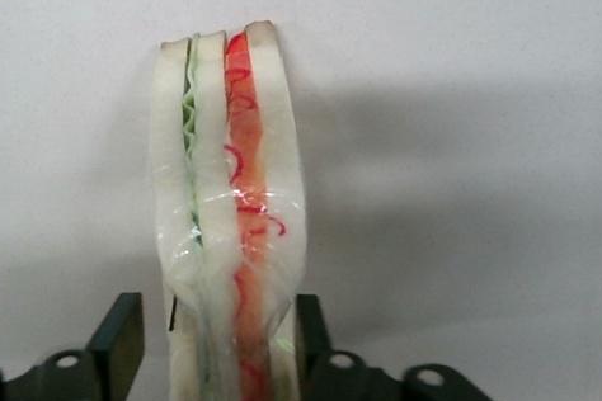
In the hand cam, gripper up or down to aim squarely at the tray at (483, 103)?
Up.
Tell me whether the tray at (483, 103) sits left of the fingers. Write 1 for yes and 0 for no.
0
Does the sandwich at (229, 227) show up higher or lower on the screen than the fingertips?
Higher.
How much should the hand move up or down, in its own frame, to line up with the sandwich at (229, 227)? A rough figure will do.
4 centimetres up.
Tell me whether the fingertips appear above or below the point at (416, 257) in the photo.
Below.
